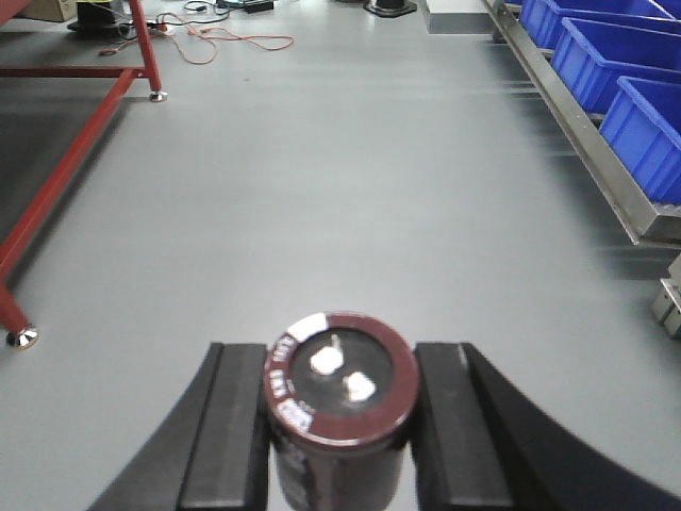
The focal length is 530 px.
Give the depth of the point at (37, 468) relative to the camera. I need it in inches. Approximately 46.3 in
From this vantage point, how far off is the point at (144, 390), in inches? Approximately 51.6 in
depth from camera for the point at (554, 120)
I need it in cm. Approximately 216.7 cm
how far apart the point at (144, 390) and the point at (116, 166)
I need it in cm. Approximately 98.5 cm
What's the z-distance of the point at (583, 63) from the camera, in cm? Approximately 157.0 cm
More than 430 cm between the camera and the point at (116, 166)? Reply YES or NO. NO
